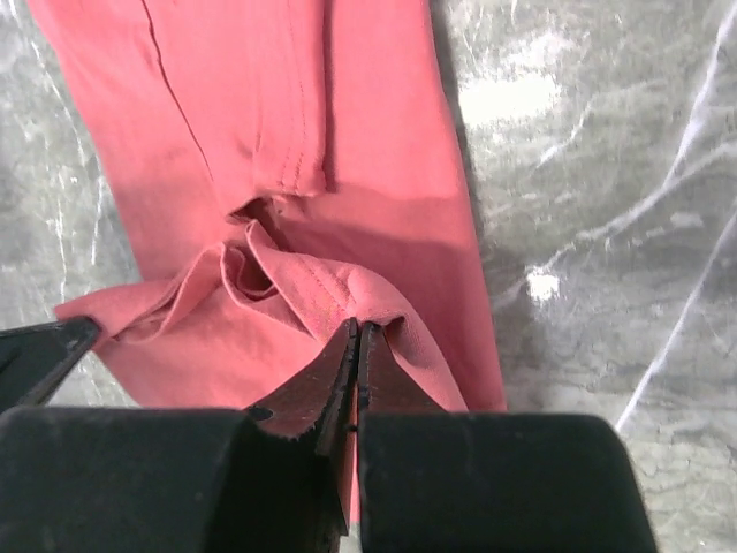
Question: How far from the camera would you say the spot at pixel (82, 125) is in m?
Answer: 0.306 metres

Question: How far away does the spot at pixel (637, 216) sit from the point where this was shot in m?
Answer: 0.157 metres

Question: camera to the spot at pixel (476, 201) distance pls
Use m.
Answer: 0.185 metres

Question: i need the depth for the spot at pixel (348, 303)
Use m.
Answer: 0.180 metres

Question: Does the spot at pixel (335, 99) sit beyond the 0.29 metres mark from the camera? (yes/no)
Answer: no

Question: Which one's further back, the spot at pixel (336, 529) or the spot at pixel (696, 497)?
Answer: the spot at pixel (696, 497)

